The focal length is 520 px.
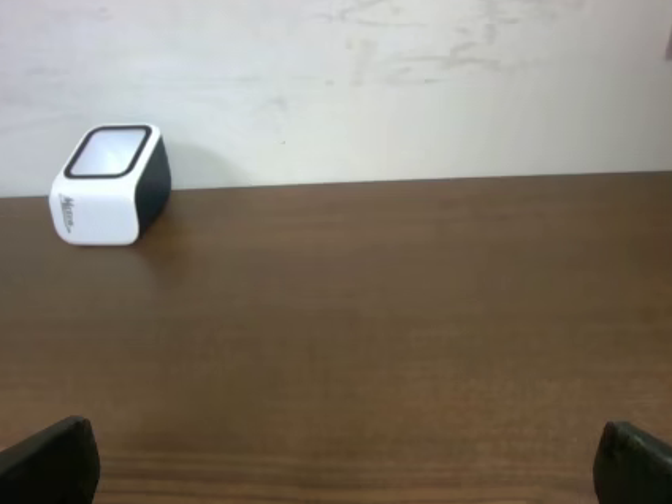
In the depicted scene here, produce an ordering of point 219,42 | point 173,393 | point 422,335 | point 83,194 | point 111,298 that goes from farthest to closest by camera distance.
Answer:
point 219,42 > point 83,194 > point 111,298 > point 422,335 > point 173,393

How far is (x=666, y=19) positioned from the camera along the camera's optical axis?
51.7cm

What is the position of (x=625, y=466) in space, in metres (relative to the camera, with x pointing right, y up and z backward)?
(0.048, -0.035, -0.083)

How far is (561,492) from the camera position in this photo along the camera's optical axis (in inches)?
10.11

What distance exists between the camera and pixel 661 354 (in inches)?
13.32

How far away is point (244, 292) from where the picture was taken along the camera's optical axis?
434mm

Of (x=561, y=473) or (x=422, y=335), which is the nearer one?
(x=561, y=473)

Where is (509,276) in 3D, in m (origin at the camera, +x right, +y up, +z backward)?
(0.146, -0.021, -0.428)

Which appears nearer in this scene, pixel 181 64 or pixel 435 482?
pixel 435 482

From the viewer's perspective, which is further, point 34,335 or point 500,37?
point 500,37

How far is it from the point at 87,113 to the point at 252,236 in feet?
0.848

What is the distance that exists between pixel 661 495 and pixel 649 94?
1.979ft

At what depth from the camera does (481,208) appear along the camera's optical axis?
545 mm

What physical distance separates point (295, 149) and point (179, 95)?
14.2 cm

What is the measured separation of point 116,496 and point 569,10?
1.873ft

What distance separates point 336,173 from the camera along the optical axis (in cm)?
62.0

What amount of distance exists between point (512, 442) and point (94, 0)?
1.842ft

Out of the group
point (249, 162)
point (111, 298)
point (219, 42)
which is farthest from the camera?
point (249, 162)

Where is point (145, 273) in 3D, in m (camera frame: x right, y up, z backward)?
(-0.173, -0.020, -0.470)

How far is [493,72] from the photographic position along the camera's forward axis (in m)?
0.551

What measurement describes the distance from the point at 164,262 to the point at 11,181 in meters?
0.305

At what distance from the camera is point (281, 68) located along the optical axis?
1.832 feet

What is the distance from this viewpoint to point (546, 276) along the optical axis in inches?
16.74
